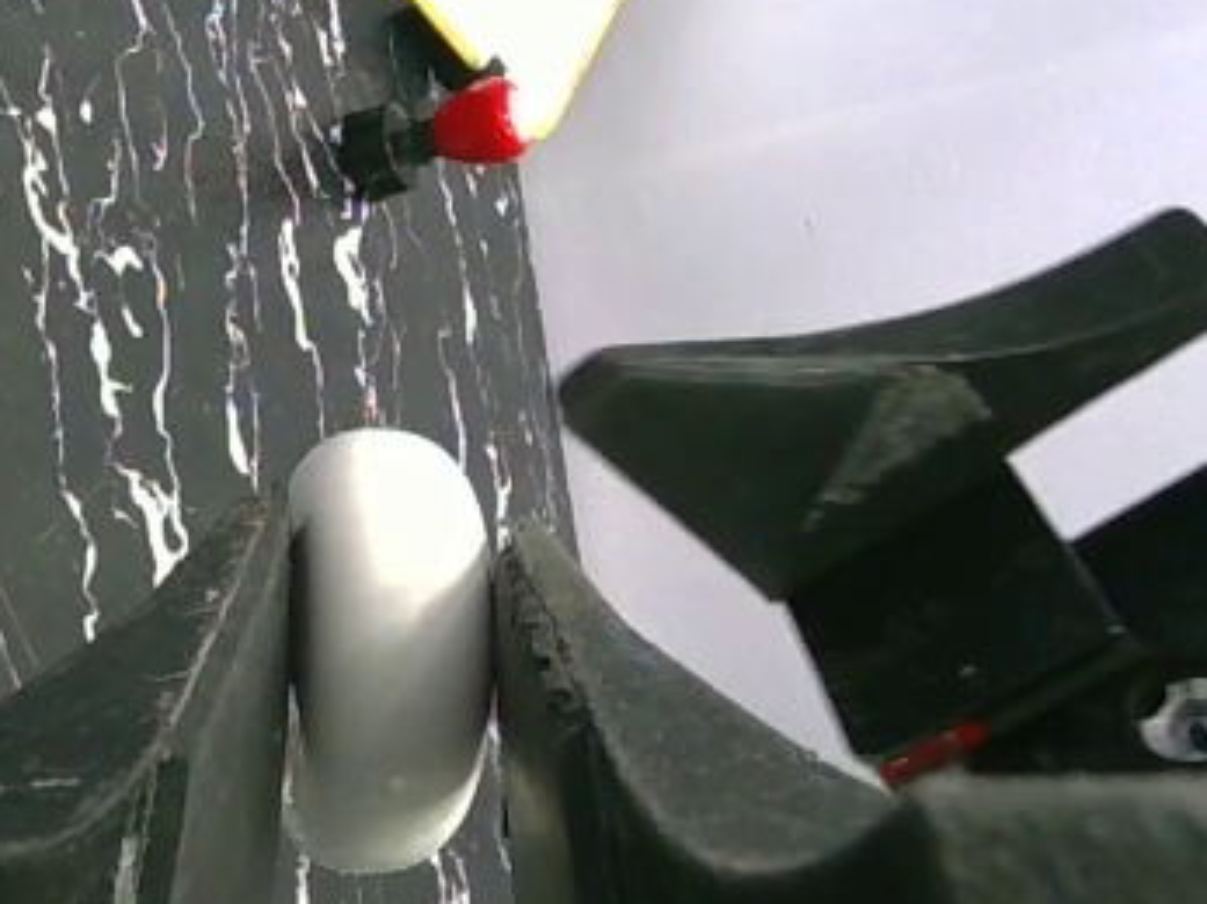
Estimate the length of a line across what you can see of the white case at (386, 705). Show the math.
True size ≈ 4.6 cm
Opposite edges: (382, 875), (395, 430)
Size in the image = √((395 − 382)² + (875 − 430)²) = 445 px
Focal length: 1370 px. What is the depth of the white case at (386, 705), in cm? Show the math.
Depth = focal length × true size ÷ size in the image = 1370 × 4.6 ÷ 445 = 14.2 cm
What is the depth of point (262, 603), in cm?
12.3
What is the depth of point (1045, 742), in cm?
23.1
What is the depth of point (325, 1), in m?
0.607
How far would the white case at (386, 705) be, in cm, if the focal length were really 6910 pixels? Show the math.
Depth = focal length × true size ÷ size in the image = 6910 × 4.6 ÷ 445 = 71.4 cm
